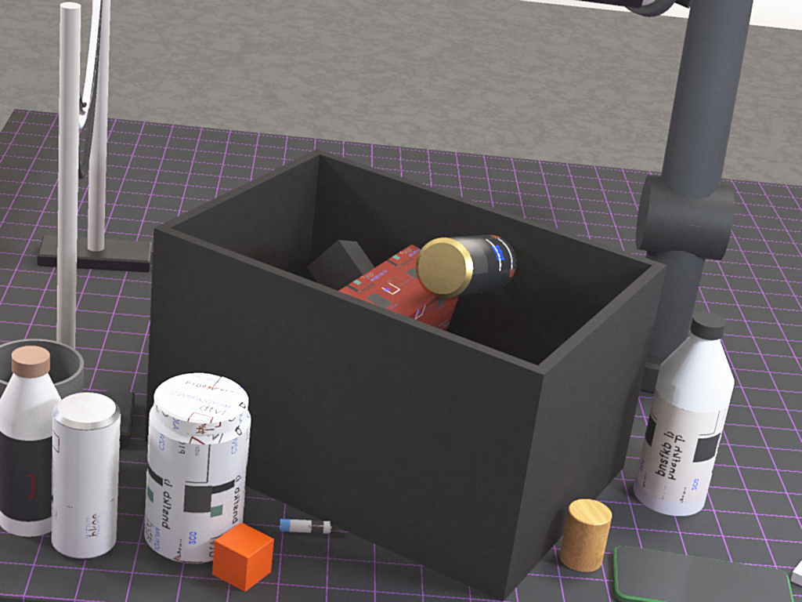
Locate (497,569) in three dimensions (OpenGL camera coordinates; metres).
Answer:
(0.080, -0.223, -1.266)

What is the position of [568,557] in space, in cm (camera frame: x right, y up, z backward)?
(14.6, -22.3, -132.3)

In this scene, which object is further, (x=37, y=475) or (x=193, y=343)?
(x=193, y=343)

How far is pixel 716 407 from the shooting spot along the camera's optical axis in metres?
1.368

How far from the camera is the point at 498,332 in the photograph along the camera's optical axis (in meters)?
1.489

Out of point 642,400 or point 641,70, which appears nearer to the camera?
point 642,400

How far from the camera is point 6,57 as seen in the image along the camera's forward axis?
15.053 feet

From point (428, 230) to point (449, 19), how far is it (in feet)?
13.400

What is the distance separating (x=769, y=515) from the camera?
1.436 meters

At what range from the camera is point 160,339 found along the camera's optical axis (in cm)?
137.3

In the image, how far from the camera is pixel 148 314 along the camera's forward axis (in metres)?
1.647

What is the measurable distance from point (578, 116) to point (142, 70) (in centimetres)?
133.7

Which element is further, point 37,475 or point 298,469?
point 298,469

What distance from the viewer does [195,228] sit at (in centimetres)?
136.9

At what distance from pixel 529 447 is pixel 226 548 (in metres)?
0.260

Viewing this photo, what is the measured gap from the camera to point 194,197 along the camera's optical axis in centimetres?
193.4

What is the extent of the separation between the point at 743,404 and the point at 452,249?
0.462 metres
